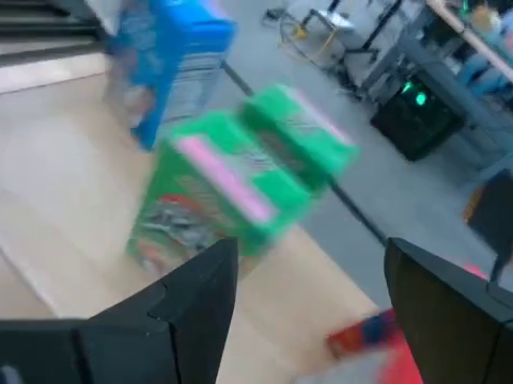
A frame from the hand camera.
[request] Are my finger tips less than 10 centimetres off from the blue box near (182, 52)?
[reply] No.
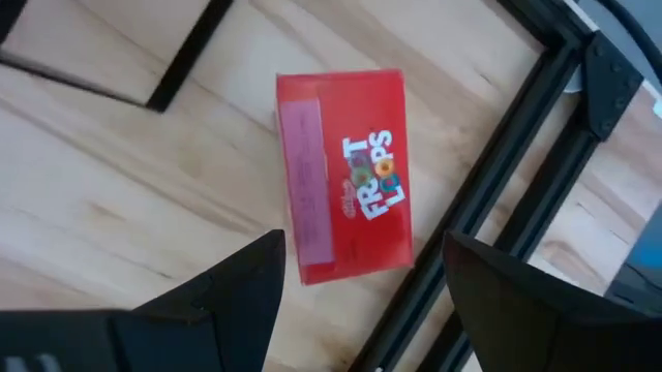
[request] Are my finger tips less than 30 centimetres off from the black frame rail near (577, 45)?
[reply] Yes.
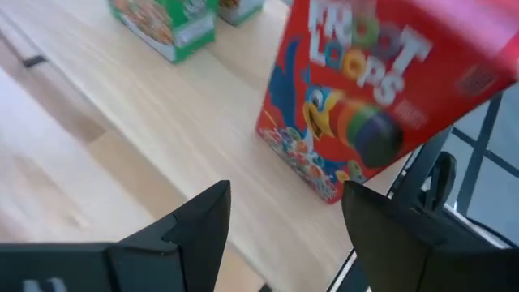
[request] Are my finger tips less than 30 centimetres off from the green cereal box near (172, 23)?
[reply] Yes.
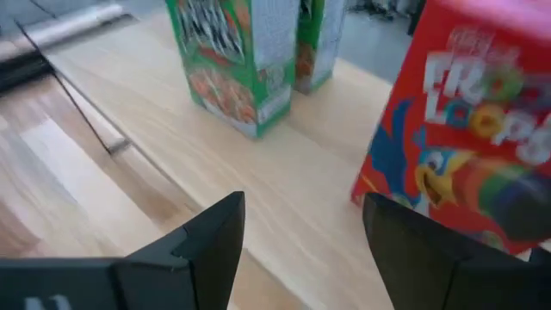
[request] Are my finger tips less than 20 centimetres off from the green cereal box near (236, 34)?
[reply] Yes.
